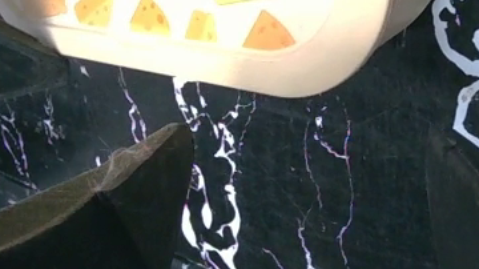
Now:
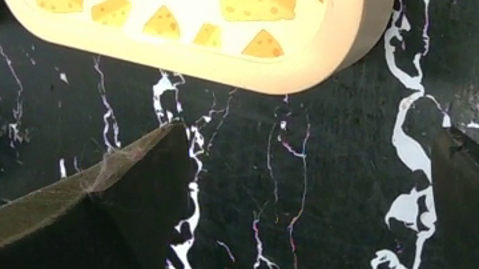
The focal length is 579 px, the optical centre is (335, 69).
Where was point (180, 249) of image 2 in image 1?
[225, 254]
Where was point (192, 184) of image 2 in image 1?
[228, 186]
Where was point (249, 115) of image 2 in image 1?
[278, 110]
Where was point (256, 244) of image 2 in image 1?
[304, 253]
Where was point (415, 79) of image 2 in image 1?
[477, 63]
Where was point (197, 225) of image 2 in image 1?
[239, 230]
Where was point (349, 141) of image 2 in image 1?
[398, 141]
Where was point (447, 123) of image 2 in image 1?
out of view
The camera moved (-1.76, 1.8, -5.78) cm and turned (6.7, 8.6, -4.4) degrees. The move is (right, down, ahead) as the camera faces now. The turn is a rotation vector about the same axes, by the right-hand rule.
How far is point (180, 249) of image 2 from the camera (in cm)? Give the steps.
Same point in image 1: (225, 254)
Lens distortion: small
Without the rotation = (225, 254) rotated by (-6.7, -8.6, 4.4) degrees = (106, 329)
Parallax in y = 329 − 249 = 80 px
Pixels from centre = 329 − 69 = 260 px
Depth = (focal length × move down − pixels from centre × move ahead) / parallax = (579 × 1.8 − 260 × (-5.78)) / 80 = (1042.2 − (-1502.8)) / 80 = 2545 / 80 = 31.8 cm
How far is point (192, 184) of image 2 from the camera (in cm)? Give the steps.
Same point in image 1: (228, 186)
Lens distortion: small
Without the rotation = (228, 186) rotated by (-6.7, -8.6, 4.4) degrees = (118, 252)
Parallax in x = 118 − 192 = -74 px
Pixels from centre = 118 − 335 = -217 px
Depth = (focal length × move right − pixels from centre × move ahead) / parallax = (579 × (-1.76) − (-217) × (-5.78)) / (-74) = (-1019.04 − 1254.26) / (-74) = -2273.3 / (-74) = 30.7 cm
